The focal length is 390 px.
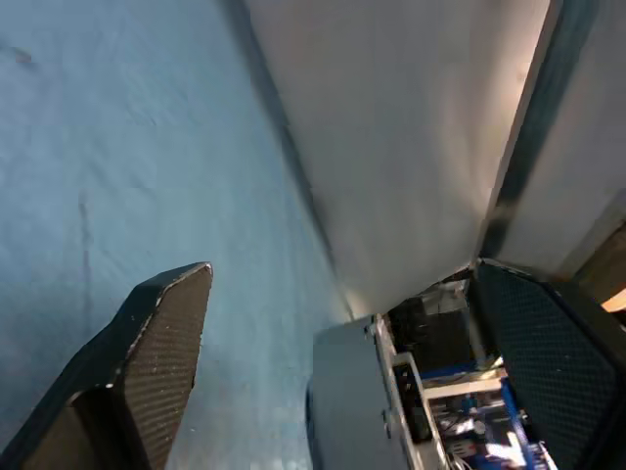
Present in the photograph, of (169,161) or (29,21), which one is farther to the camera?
(169,161)

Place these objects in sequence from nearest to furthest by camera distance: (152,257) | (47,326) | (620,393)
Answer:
(620,393), (47,326), (152,257)

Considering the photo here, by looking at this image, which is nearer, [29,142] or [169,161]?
[29,142]

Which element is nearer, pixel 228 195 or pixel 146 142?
pixel 146 142

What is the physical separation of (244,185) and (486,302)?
0.259 metres

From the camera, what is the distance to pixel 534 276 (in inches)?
3.32

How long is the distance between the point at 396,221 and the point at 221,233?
0.657 m

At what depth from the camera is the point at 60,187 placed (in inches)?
4.89

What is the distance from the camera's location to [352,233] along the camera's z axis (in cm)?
85.4

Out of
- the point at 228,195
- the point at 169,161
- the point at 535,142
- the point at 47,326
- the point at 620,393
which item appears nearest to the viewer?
the point at 620,393

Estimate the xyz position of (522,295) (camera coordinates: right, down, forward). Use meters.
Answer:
(0.048, 0.013, 0.086)

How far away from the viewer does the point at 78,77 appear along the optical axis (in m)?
0.145

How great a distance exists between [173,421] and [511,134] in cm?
82.4

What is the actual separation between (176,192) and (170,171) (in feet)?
0.036

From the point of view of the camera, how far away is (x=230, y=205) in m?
0.285

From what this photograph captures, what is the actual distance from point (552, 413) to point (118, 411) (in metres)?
0.079

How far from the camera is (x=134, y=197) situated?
164 millimetres

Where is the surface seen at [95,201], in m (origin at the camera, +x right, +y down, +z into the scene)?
(-0.078, -0.014, 0.139)

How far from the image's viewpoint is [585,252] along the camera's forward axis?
86.4 cm

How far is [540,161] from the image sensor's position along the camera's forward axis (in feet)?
2.464

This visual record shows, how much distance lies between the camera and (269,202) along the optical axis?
16.94 inches

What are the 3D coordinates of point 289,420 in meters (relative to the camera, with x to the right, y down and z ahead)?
(-0.019, 0.156, 0.332)

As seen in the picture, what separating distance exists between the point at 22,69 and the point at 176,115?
0.106 meters
